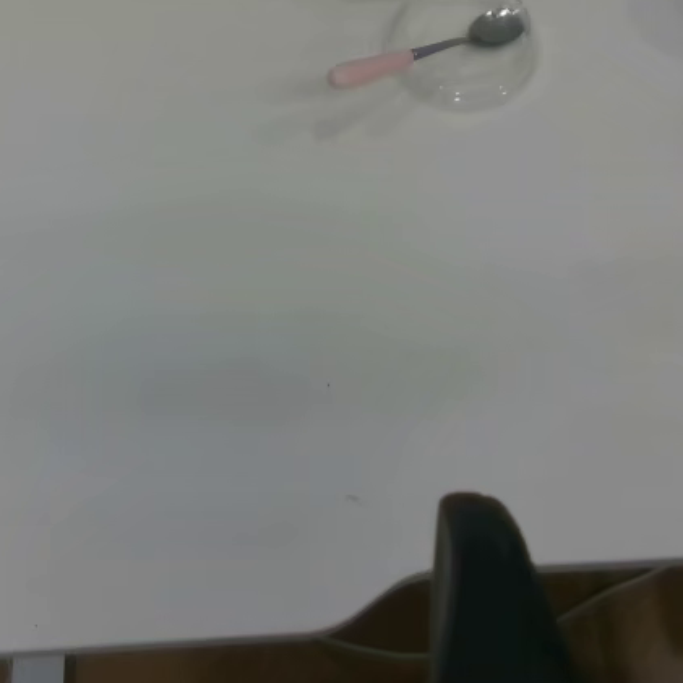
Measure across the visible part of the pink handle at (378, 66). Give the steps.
Actual size ~ 5.1 cm
Endpoints: (328, 79), (413, 58)
Size in pixels = sqrt((413 - 328)**2 + (79 - 58)**2) = 88 px
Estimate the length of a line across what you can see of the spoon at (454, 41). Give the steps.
Actual size ~ 12.4 cm
Endpoints: (329, 83), (523, 19)
Size in pixels = sqrt((523 - 329)**2 + (83 - 19)**2) = 204 px
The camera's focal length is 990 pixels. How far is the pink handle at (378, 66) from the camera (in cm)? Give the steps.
Depth = focal length * actual size / size in pixels = 990 * 5.1 / 88 = 57.4 cm
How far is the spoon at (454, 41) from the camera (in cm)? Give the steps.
Depth = focal length * actual size / size in pixels = 990 * 12.4 / 204 = 60.2 cm
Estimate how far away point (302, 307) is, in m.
0.52
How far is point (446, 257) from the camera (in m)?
0.53
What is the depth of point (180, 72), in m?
0.58
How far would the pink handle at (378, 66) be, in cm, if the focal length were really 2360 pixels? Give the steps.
Depth = focal length * actual size / size in pixels = 2360 * 5.1 / 88 = 136.8 cm
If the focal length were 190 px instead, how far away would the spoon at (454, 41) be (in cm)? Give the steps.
Depth = focal length * actual size / size in pixels = 190 * 12.4 / 204 = 11.5 cm
